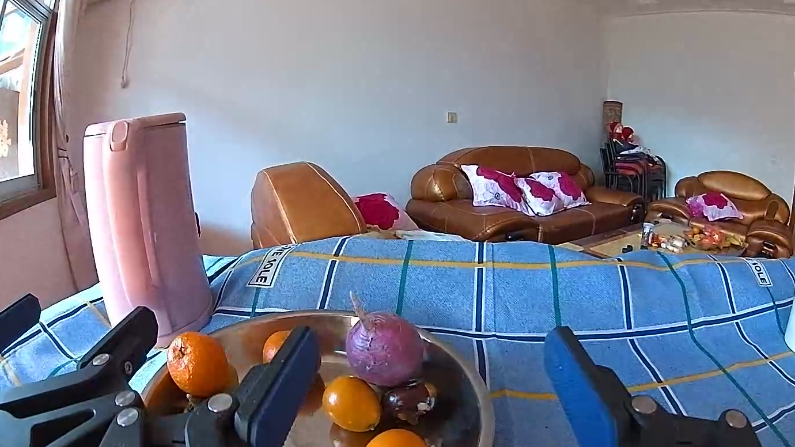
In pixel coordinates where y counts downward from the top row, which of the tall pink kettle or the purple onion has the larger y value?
the purple onion

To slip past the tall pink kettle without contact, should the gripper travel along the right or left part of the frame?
right

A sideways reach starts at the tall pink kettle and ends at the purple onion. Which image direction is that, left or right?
right

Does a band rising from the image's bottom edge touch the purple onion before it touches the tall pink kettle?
yes

